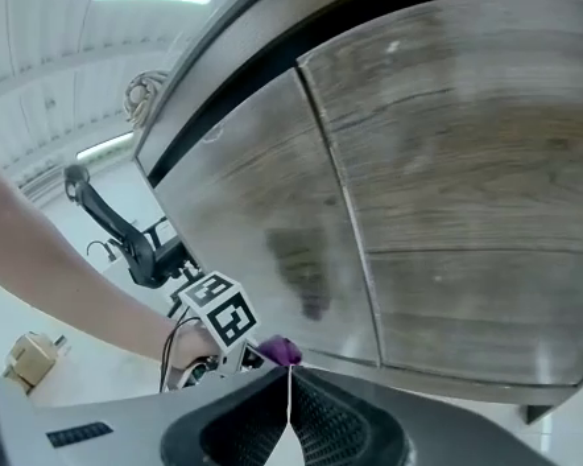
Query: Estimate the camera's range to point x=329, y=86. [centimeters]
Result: Its depth is about 15.1 centimeters.
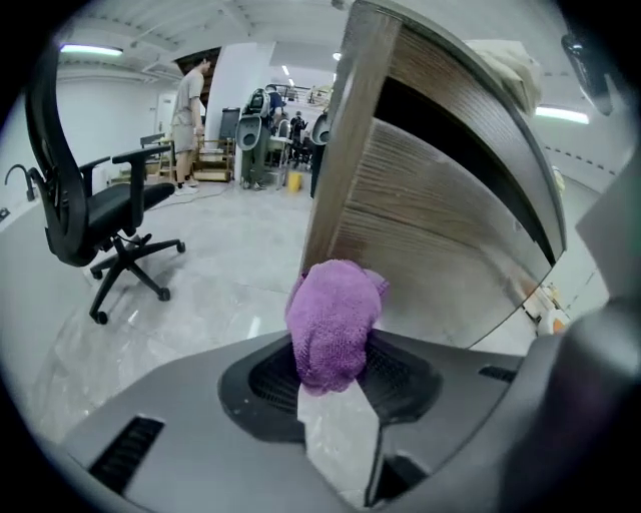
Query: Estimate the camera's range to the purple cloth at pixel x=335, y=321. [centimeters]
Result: Its depth is about 7.2 centimeters.
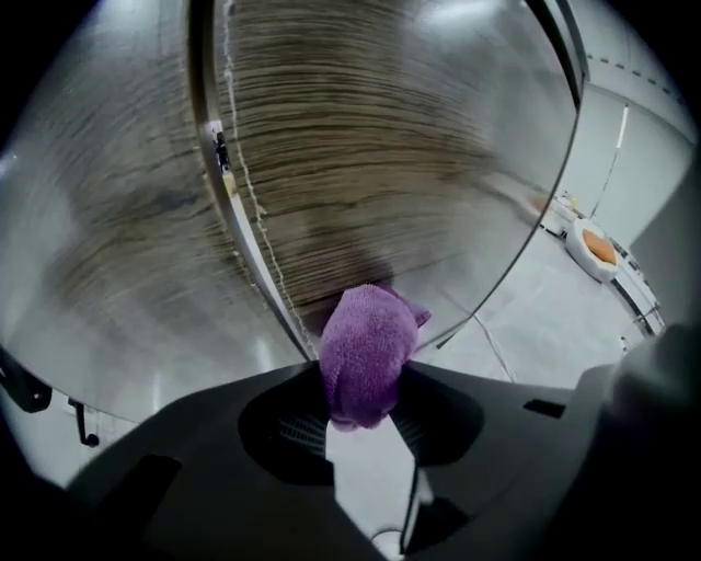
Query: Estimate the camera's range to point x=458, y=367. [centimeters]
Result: Its depth is about 47.2 centimeters.
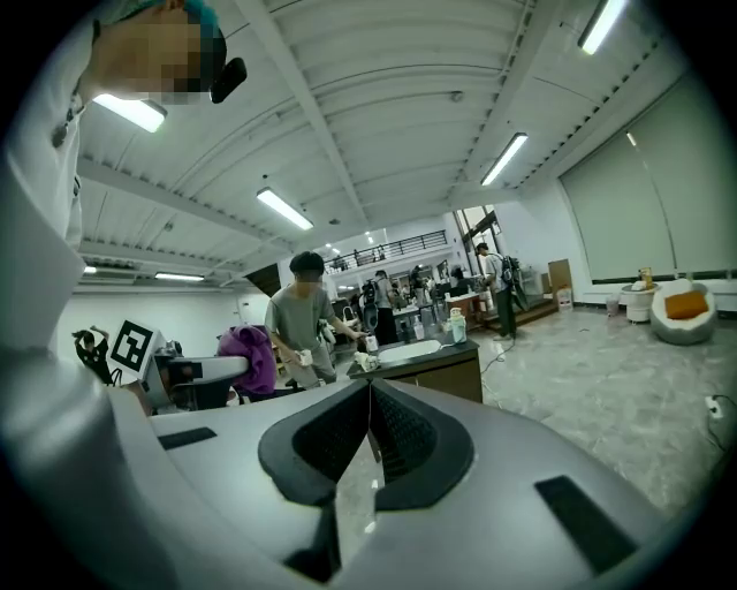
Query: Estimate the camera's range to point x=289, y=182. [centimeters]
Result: Its depth is about 194.3 centimeters.
